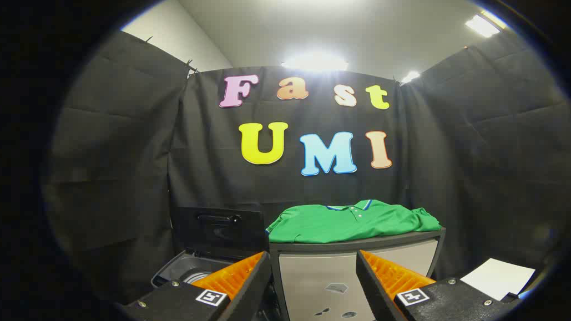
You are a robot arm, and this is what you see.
[INFO] extra depth of pixel 385,143 over the washing machine @ 180,268 (cm): 67.0
[INFO] extra depth of pixel 308,126 over pixel 420,257 (cm): 94.7
[INFO] extra depth of pixel 219,117 over the green polo shirt @ 353,222 (cm): 81.8
[INFO] extra depth of pixel 301,59 over the pale cabinet @ 324,293 (cm): 206.5
[INFO] measured depth of pixel 288,279 (cm): 30.4
